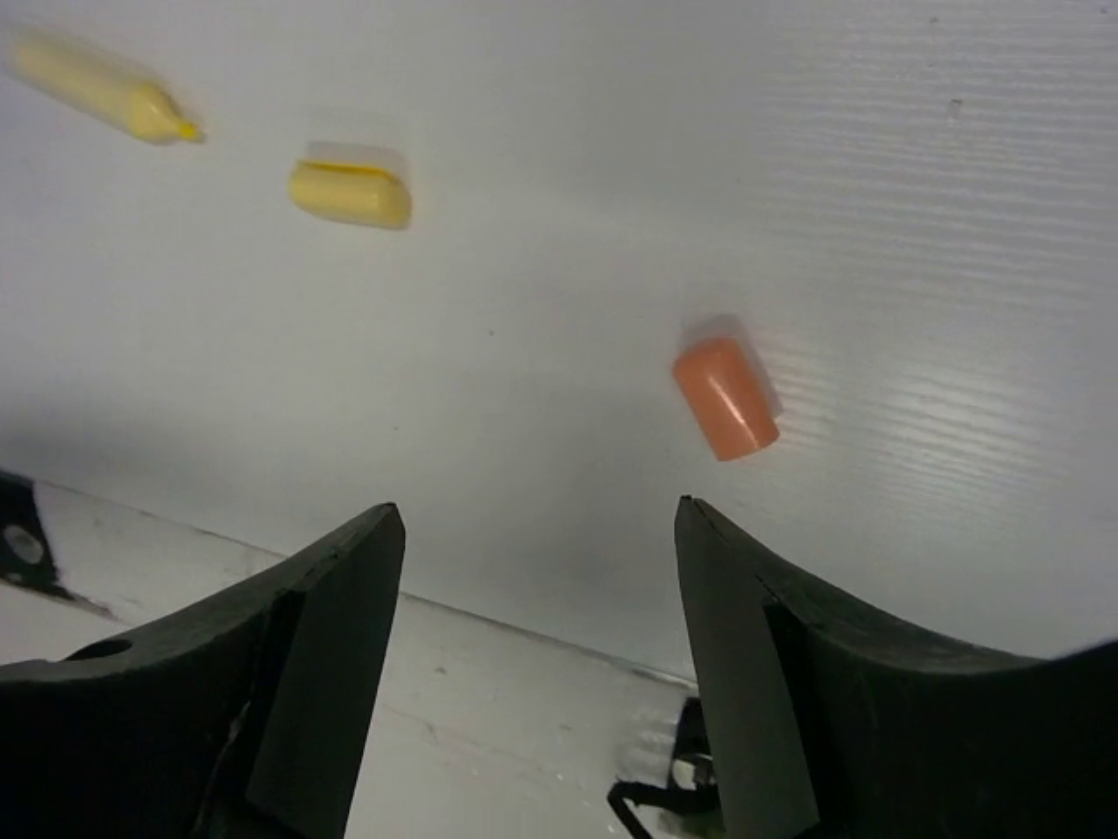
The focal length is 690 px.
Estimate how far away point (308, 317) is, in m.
0.304
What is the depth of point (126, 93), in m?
0.271
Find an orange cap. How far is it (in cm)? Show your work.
Position in the image: (720, 385)
Opposite edges: (698, 344), (754, 449)
Size in the image = sqrt((754 - 698)^2 + (449 - 344)^2) = 119 px
Real size ≈ 4.1 cm
Depth = focal length * real size / size in the image = 690 * 4.1 / 119 = 23.8 cm
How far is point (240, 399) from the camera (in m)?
0.340
